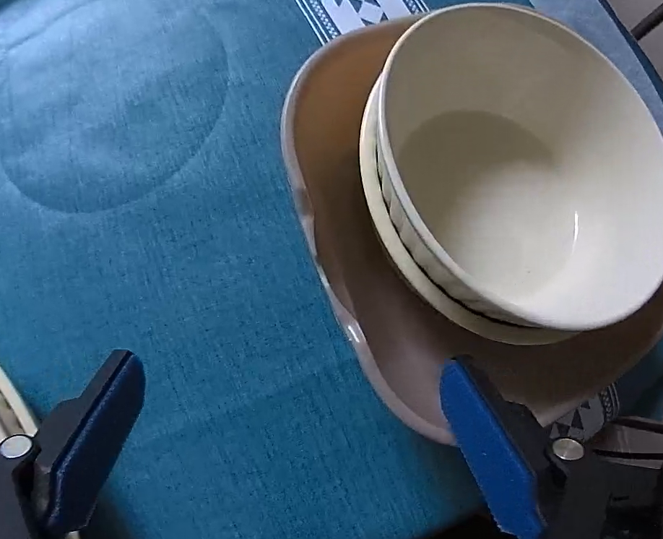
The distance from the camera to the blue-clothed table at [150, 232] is 7.5 in.
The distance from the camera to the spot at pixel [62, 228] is 7.3 in.
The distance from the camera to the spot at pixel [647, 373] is 7.4 in.
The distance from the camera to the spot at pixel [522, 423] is 3.4 in.
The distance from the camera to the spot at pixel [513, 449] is 3.1 in.
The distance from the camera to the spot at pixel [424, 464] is 7.3 in.
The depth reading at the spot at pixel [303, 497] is 7.0 in.
